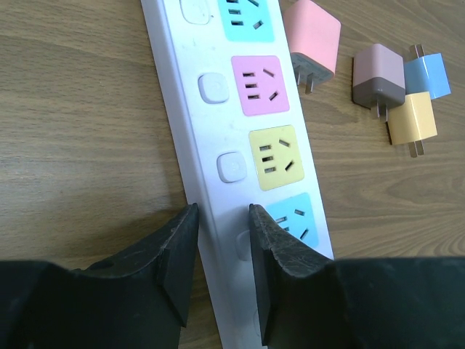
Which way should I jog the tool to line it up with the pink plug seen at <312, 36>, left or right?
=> right
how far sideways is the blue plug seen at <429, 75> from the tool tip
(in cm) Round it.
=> 19 to the right
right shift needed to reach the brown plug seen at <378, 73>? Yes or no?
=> yes
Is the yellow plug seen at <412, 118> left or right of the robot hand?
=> right
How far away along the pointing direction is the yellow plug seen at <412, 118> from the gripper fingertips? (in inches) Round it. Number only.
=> 5
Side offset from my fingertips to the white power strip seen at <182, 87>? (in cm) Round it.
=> 2 to the left
